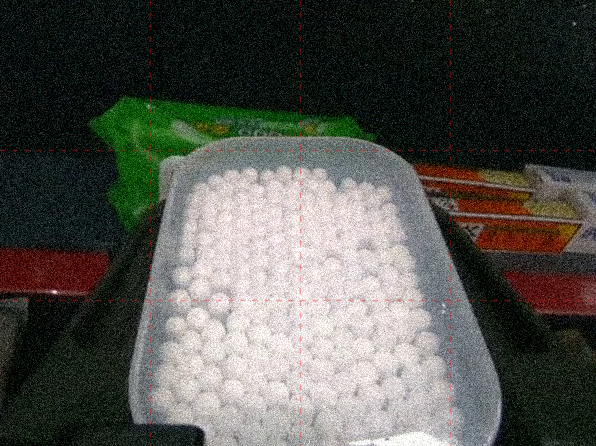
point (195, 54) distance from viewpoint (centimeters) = 58.2
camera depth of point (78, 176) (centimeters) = 44.1
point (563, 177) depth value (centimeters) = 50.9
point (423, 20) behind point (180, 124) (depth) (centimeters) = 26.5
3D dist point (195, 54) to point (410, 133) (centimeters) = 32.8
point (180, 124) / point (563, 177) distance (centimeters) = 40.5
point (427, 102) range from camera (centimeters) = 67.3
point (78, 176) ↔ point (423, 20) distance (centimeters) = 46.3
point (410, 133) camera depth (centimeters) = 69.6
